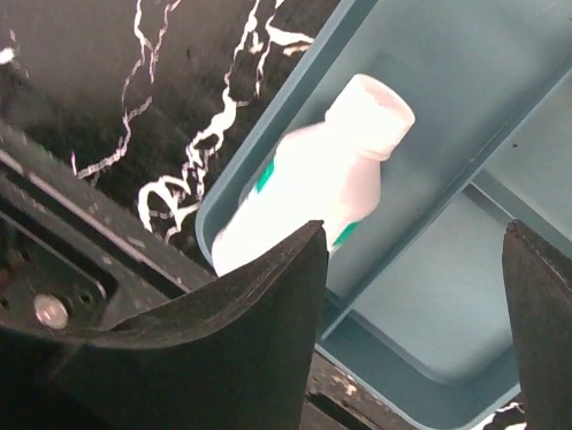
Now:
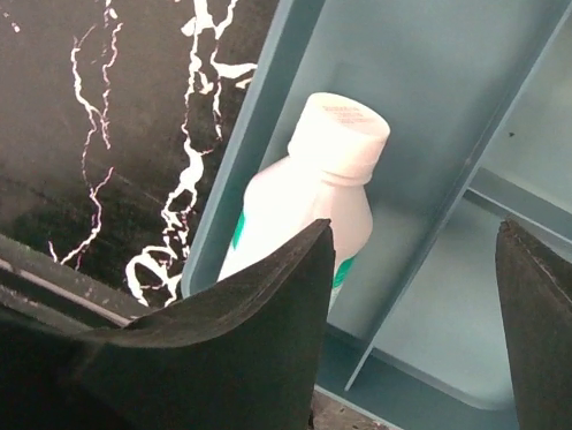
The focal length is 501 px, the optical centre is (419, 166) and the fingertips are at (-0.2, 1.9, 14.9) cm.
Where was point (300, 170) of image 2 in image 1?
[333, 135]
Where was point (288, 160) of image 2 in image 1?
[322, 125]
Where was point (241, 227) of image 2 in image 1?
[268, 175]
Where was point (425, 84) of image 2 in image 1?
[452, 87]
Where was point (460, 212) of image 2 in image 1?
[456, 202]
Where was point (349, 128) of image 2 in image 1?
[386, 109]
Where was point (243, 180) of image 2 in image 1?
[274, 135]
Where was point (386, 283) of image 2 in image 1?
[379, 250]
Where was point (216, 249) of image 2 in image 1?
[234, 191]
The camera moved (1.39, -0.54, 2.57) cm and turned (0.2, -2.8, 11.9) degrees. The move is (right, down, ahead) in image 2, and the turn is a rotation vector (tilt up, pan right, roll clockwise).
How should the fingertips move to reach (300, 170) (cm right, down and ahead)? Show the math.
In image 1: (333, 135)
Lens distortion: small
Without the rotation = (333, 135) rotated by (-0.2, 2.8, -11.9) degrees = (354, 153)
Disparity in x = 354 - 300 = 54 px
Pixels from centre = 354 - 419 = -65 px
Depth = (focal length * move right - pixels from centre * move ahead) / disparity = (501 * 1.39 - (-65) * 2.57) / 54 = (696.39 - (-167.05)) / 54 = 863.44 / 54 = 16.0 cm
Right of the camera = (x - centre x) * depth / focal length = (300 - 419) * 16.0 / 501 = -3.8 cm
Down from the camera = (y - centre y) * depth / focal length = (170 - 166) * 16.0 / 501 = 0.1 cm
From the fingertips = (right, down, depth) - fingertips = (-3.8, 0.1, 16.0) - (-0.2, 1.9, 14.9) = (-3.6, -1.8, 1.1) cm
Would closing now pinch that exact spot? no
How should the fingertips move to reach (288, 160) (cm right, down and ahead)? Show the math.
In image 1: (322, 125)
Lens distortion: small
Without the rotation = (322, 125) rotated by (-0.2, 2.8, -11.9) degrees = (341, 145)
Disparity in x = 341 - 288 = 53 px
Pixels from centre = 341 - 419 = -78 px
Depth = (focal length * move right - pixels from centre * move ahead) / disparity = (501 * 1.39 - (-78) * 2.57) / 53 = (696.39 - (-200.46)) / 53 = 896.85 / 53 = 16.9 cm
Right of the camera = (x - centre x) * depth / focal length = (288 - 419) * 16.9 / 501 = -4.4 cm
Down from the camera = (y - centre y) * depth / focal length = (160 - 166) * 16.9 / 501 = -0.2 cm
From the fingertips = (right, down, depth) - fingertips = (-4.4, -0.2, 16.9) - (-0.2, 1.9, 14.9) = (-4.2, -2.1, 2.0) cm
Would closing now pinch that exact spot? no
